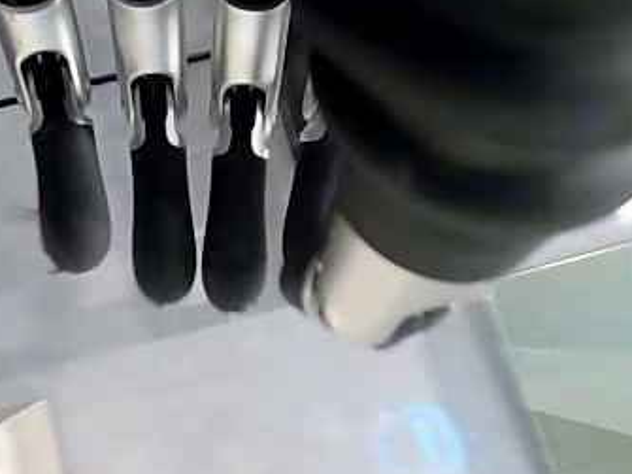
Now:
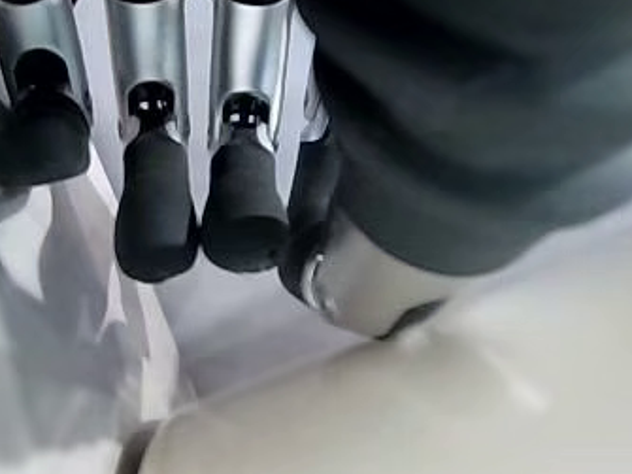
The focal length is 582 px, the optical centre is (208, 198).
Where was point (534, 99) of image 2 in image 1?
on the gripper
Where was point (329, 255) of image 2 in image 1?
on the gripper
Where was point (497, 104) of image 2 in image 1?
on the gripper
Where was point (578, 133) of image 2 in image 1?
on the gripper
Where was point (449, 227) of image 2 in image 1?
on the gripper
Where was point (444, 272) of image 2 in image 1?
on the gripper
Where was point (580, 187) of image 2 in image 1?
on the gripper
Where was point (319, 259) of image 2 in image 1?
on the gripper
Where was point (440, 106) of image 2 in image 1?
on the gripper
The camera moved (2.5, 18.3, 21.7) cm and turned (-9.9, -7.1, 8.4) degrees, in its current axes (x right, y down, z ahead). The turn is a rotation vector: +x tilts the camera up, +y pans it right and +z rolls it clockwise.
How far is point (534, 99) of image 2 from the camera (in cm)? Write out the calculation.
Match in image 1: it moves with the camera, so can't triangulate
Depth by eye ≈ 6.0 cm
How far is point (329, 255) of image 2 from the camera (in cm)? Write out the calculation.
Match in image 1: it moves with the camera, so can't triangulate
Depth by eye ≈ 10.4 cm
